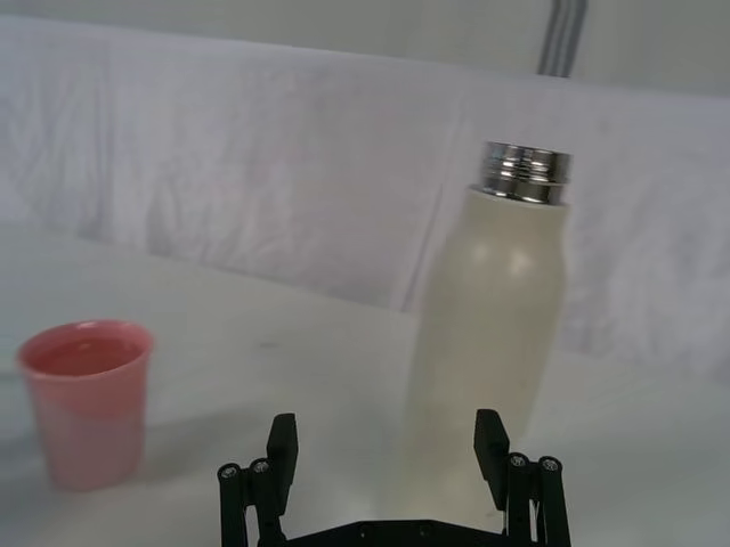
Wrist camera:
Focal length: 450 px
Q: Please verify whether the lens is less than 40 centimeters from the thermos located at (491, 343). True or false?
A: true
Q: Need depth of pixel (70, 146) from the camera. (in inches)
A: 28.0
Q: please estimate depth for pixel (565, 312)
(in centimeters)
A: 59.4
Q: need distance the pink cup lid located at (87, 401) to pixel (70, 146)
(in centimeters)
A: 64.0
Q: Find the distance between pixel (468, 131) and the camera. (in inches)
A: 22.0
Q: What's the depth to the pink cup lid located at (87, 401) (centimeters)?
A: 23.8
